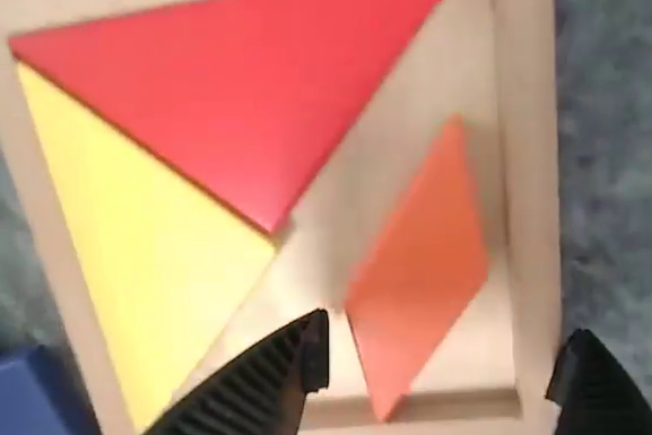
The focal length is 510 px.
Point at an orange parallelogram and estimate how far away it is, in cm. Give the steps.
Position in the image: (419, 272)
Opposite edges: (374, 242), (470, 300)
Size in pixels = √((470 − 374)² + (300 − 242)²) = 112 px
Real size ≈ 2.7 cm
Distance = focal length × real size / size in pixels = 510 × 2.7 / 112 = 12.3 cm
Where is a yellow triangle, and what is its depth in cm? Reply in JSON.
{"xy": [138, 233], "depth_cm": 12.5}
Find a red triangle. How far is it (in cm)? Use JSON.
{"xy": [252, 98], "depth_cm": 11.3}
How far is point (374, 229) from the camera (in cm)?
12.2
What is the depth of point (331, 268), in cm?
12.7
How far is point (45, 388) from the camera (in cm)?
14.4
